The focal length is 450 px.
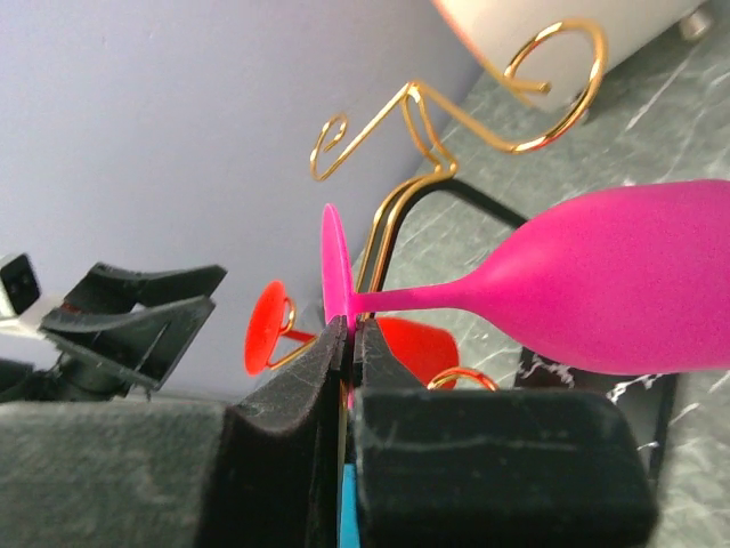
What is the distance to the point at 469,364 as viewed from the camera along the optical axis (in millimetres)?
538

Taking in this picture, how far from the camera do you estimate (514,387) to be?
0.460 meters

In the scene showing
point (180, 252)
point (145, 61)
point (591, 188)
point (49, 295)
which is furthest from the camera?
point (180, 252)

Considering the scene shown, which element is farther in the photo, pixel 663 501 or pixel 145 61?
pixel 145 61

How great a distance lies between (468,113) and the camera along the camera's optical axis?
673mm

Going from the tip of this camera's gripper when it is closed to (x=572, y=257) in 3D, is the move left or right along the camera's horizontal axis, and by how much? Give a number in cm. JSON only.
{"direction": "right", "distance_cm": 7.5}

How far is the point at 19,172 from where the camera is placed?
56.7cm

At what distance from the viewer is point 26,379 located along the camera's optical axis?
14.29 inches

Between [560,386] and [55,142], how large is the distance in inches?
25.90

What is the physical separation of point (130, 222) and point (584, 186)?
24.10 inches

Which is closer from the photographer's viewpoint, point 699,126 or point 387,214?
point 387,214

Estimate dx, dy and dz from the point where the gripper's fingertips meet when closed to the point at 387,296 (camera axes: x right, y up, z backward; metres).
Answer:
(0.008, 0.007, -0.022)

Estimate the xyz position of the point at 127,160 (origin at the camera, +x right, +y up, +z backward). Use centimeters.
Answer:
(-33.6, 15.0, -60.7)

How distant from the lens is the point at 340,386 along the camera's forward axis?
8.8cm

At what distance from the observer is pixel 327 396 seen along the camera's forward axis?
0.082 meters

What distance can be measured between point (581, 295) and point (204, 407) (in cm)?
15.3

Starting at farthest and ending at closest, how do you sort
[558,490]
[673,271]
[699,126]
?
[699,126]
[673,271]
[558,490]

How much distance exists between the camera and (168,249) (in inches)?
27.66

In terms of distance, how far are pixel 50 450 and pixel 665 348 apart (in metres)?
0.184

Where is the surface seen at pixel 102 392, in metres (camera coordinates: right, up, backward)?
(-0.235, -0.105, -0.385)

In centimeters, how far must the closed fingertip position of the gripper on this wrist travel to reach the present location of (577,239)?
8.4

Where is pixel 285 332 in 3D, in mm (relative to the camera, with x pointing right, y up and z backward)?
(-65, -46, -330)

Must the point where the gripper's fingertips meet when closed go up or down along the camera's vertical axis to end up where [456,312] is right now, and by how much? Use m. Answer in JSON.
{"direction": "down", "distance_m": 0.037}

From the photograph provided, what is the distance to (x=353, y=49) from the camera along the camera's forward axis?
0.625 metres

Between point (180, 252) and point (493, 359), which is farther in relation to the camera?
point (180, 252)

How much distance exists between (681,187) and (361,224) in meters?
0.641

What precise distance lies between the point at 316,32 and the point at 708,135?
18.54 inches
